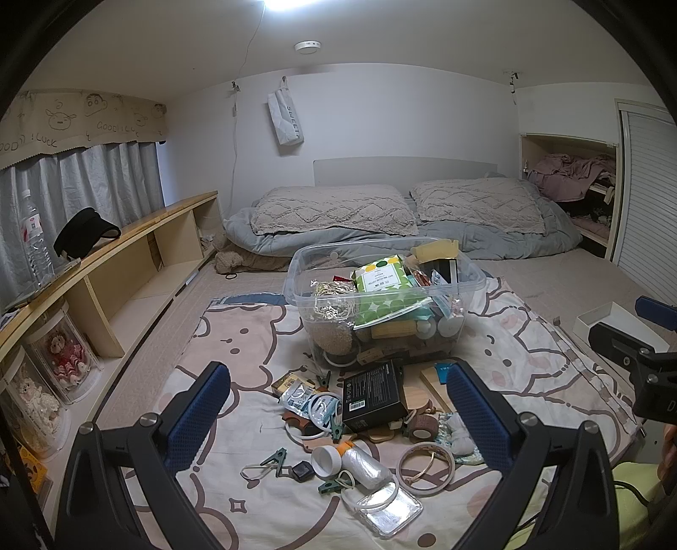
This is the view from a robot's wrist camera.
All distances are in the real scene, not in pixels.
* **the spot at pixel column 359, row 468 / the spot at pixel column 357, row 197 distance:** 1009mm
* **camera depth of the black box:** 398mm
* **wooden shelf position in the image:** column 140, row 254
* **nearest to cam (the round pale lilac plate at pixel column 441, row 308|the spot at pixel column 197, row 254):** Not in view
